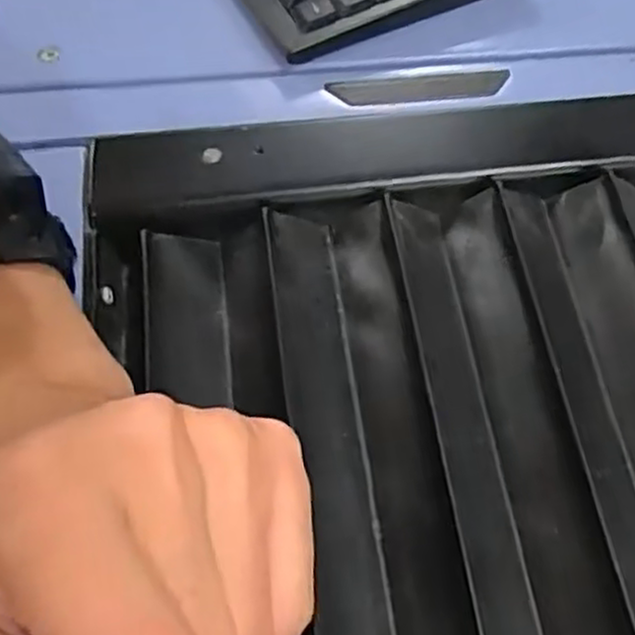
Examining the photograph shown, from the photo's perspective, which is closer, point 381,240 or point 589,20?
point 381,240

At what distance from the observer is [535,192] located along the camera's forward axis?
324 mm

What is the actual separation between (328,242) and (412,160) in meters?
0.051

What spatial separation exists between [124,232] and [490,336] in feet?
0.516

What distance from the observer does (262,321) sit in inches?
12.17

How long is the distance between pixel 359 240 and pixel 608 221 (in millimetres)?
109

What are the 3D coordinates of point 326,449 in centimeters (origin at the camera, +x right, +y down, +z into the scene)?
(0.5, 4.7, 28.8)

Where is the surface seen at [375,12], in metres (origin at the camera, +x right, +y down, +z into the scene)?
(0.028, -0.144, 0.338)

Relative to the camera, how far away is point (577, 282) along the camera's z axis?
0.313 m

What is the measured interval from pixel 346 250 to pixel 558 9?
0.182 m

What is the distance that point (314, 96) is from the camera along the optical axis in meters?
0.339

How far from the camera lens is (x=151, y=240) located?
12.25 inches

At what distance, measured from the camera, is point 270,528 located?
7.05 inches

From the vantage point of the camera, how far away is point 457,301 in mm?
309

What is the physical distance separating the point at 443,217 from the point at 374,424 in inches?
4.03

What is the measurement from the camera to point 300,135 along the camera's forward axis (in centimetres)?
32.4

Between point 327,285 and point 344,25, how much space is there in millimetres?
124

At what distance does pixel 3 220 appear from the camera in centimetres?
21.6

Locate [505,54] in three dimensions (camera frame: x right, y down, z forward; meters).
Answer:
(0.093, -0.131, 0.350)
